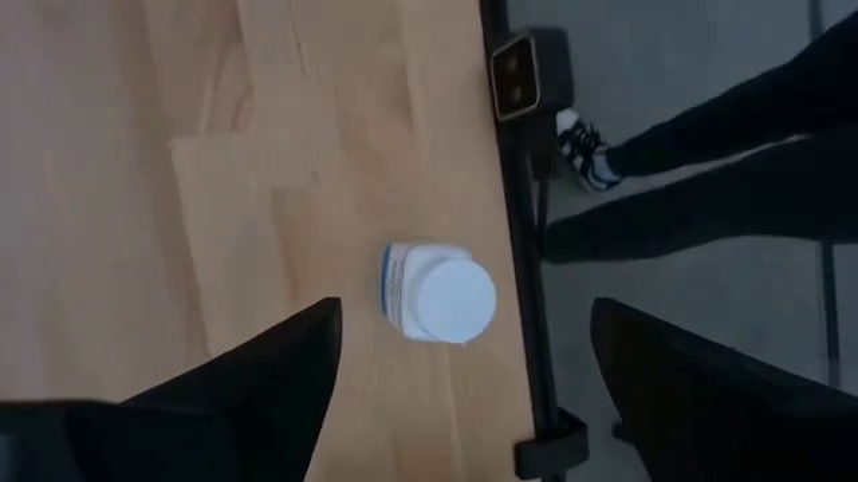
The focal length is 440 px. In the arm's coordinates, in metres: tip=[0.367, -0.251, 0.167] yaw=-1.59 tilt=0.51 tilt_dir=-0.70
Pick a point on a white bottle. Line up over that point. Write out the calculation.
White bottle: pixel (436, 291)
Where the gripper would land: (357, 287)
Gap right in the image ≈ 0.022 m
Gap up in the image ≈ 0.002 m
Image right, in the arm's axes = (cos(yaw), sin(yaw)) = (cos(-1.59), sin(-1.59)) = (-0.019, -1.000)
Image up, in the arm's axes = (-sin(yaw), cos(yaw)) = (1.000, -0.019)
Move = gap right * image right + gap up * image up = 0.022 * (-0.019, -1.000) + 0.002 * (1.000, -0.019) = (0.002, -0.022) m
Goal = tip + move = (0.367, -0.251) + (0.002, -0.022) = (0.369, -0.273) m
Distance to move = sqrt(0.002^2 + (-0.022)^2) = 0.022 m
Already lined up (within 0.02 m)? 0.022 >= 0.02, so no
